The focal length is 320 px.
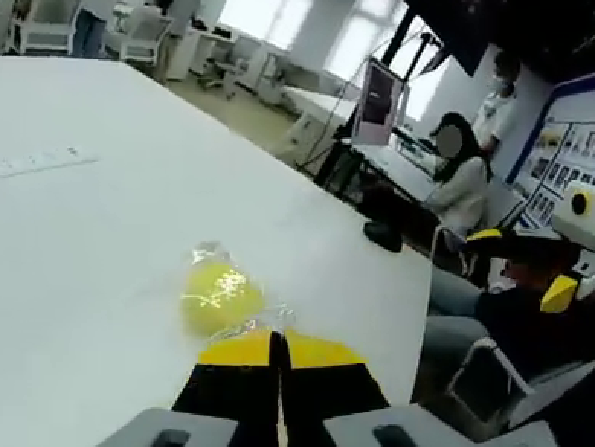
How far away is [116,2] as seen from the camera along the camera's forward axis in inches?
82.02

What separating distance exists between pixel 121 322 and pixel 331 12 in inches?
204.63

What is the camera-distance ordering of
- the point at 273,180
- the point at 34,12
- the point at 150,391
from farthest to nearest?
the point at 34,12 → the point at 273,180 → the point at 150,391

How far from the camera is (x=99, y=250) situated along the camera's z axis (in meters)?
0.32

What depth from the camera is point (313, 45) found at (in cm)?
441.7

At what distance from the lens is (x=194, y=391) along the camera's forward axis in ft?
0.23

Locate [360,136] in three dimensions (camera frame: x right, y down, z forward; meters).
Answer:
(0.177, -0.237, 0.859)

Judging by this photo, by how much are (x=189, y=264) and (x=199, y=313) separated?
10.2 centimetres

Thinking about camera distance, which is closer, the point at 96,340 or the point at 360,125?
the point at 96,340

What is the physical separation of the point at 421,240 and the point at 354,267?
1276mm

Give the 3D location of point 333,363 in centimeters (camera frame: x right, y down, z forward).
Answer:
(1.0, 3.9, 8.3)

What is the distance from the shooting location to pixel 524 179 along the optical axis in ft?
10.62

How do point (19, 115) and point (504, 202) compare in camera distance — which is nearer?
point (19, 115)

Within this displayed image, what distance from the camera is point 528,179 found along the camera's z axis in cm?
308.8

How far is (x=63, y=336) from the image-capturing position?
0.22m

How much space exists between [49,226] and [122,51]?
283.3 cm

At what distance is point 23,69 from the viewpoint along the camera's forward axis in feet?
1.79
